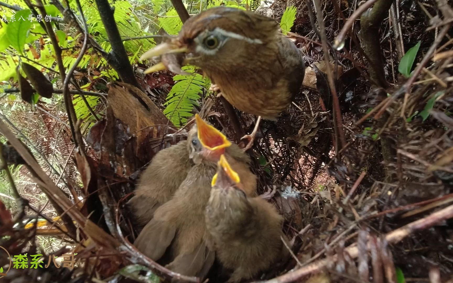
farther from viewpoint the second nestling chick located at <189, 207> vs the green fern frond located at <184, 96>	the green fern frond
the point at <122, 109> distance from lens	0.289 m
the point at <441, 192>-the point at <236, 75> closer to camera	the point at <441, 192>
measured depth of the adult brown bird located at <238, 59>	0.239 m
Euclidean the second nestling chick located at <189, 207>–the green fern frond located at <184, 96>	0.134 m
